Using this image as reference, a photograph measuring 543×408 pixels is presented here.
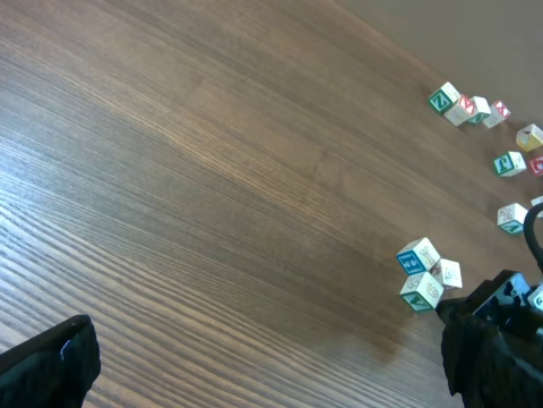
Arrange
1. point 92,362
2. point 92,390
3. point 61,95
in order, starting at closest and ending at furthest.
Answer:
point 92,362 < point 92,390 < point 61,95

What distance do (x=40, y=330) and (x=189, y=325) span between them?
0.356 ft

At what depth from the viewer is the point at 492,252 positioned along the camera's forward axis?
0.495 meters

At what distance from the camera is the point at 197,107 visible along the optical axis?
0.396m

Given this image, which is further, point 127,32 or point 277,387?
point 127,32

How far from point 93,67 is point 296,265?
0.283m

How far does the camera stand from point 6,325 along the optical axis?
0.261 metres

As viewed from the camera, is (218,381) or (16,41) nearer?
(218,381)

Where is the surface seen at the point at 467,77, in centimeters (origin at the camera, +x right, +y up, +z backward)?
(33.1, 21.3, -61.0)

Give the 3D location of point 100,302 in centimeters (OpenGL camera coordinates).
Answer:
(-13.5, -7.7, -29.0)

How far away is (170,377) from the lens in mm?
289

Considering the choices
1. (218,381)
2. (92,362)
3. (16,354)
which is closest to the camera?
(16,354)

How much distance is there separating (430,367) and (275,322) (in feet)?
0.603

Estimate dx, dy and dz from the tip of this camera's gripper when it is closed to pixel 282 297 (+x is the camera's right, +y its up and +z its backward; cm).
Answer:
(1.0, -5.5, -25.6)

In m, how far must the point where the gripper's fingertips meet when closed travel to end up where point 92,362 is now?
0.048

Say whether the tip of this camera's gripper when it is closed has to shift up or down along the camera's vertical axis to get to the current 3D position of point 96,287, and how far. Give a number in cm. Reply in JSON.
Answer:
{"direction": "down", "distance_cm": 3.2}

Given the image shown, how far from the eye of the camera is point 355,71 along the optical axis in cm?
52.5

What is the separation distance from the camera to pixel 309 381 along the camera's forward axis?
1.085 feet

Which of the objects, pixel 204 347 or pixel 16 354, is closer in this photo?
pixel 16 354

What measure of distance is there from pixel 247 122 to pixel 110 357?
0.265 meters

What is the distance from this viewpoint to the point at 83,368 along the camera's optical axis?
91 millimetres

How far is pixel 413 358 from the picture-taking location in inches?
15.05

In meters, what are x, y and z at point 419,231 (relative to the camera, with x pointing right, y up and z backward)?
(0.184, -0.035, -0.455)

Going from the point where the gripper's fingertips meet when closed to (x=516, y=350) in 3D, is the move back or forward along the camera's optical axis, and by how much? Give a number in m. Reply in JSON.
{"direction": "back", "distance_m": 0.024}

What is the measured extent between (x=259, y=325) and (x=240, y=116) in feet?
0.738

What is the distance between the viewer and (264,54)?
0.465 metres

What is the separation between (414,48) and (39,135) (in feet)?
1.824
